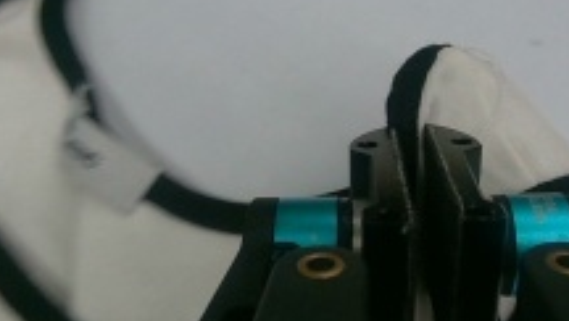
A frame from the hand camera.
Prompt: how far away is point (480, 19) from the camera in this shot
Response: Approx. 18 cm.

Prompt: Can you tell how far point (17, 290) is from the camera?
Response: Approx. 15 cm.

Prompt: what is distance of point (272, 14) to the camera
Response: Approx. 19 cm.

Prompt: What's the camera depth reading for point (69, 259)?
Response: Approx. 16 cm.

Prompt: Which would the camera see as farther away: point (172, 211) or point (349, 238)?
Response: Point (172, 211).

